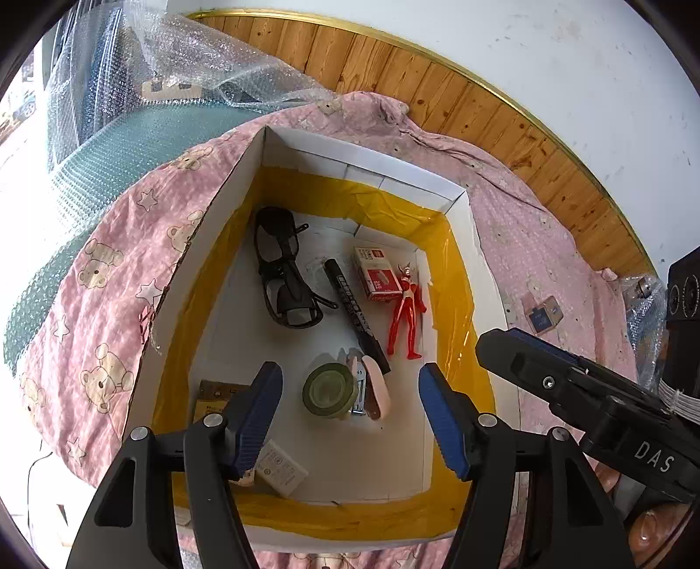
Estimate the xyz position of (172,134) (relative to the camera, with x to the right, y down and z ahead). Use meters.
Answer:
(-0.335, -0.306, 0.356)

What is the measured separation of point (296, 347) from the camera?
24.5 centimetres

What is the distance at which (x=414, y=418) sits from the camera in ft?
0.802

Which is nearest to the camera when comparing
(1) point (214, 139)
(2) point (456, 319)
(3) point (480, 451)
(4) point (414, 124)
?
(3) point (480, 451)

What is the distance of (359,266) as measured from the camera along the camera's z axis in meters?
0.297

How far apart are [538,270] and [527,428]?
0.345 meters

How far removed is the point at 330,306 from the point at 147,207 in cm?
25.8

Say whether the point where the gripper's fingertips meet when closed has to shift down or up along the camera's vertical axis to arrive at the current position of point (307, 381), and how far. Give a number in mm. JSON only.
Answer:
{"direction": "down", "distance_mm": 39}

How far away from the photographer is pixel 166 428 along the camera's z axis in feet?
0.397

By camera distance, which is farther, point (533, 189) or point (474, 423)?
point (533, 189)

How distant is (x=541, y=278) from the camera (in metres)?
0.463

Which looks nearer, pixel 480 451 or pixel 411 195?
pixel 480 451

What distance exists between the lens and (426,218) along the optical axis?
301 millimetres

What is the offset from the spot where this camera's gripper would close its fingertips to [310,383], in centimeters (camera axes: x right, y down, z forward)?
(-3.4, 4.1, 9.3)

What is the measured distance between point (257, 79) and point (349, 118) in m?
0.229

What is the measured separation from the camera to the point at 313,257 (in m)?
0.301

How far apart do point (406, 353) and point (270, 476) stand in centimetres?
18.1

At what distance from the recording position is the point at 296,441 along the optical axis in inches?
7.98

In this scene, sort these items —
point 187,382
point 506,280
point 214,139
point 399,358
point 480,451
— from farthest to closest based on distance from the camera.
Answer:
point 506,280, point 214,139, point 399,358, point 187,382, point 480,451

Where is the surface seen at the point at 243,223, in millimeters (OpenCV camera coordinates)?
(-106, -72, 246)

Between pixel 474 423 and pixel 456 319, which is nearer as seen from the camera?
pixel 474 423

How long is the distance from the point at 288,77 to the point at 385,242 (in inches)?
18.26

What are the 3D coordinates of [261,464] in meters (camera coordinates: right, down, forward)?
(-0.067, 0.128, 0.169)

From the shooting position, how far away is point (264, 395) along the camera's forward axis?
3.59 inches

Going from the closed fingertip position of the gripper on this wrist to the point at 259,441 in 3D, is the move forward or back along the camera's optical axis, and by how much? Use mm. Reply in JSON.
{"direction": "back", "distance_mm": 51}

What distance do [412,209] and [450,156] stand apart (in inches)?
15.15

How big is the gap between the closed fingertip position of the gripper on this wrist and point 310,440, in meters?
0.122
